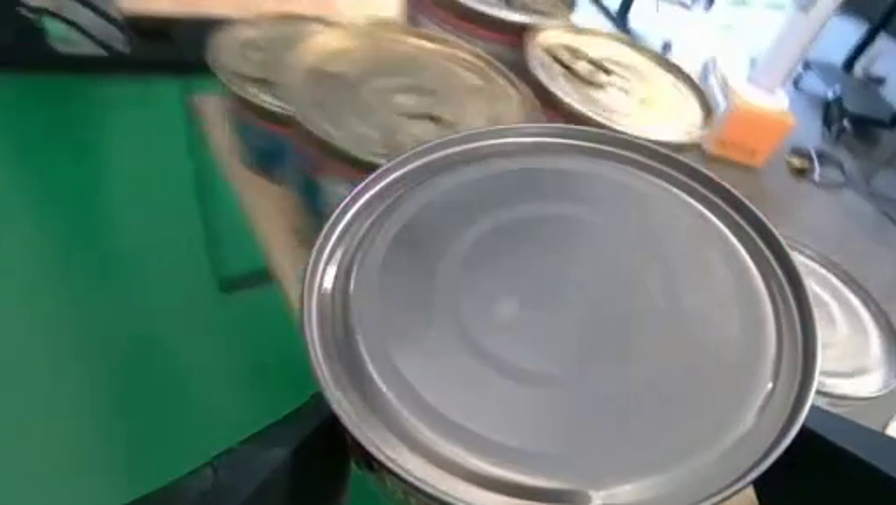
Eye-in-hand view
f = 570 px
[INFO] TCP lateral offset to the silver-lidded tin at (861, 346): Right: 12.3 centimetres
[INFO] the silver-lidded tin at (861, 346) forward distance from tips along the tool axis: 9.5 centimetres
[INFO] the carried tin at (558, 311) distance from fingertips: 2.8 centimetres
